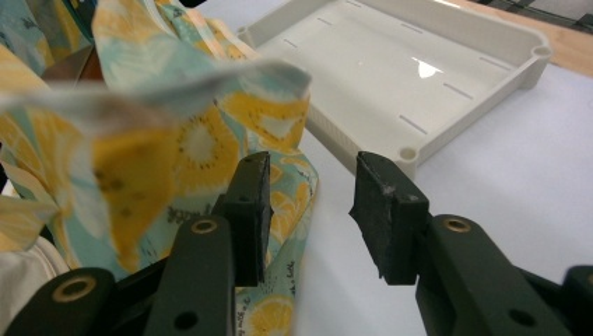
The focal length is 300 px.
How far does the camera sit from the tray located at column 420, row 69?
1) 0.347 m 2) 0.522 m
1
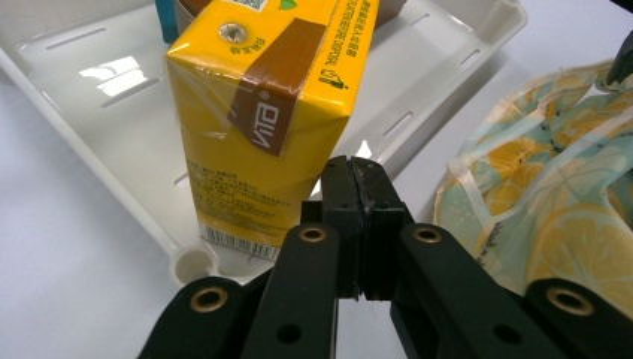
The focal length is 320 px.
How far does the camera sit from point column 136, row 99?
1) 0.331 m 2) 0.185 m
2
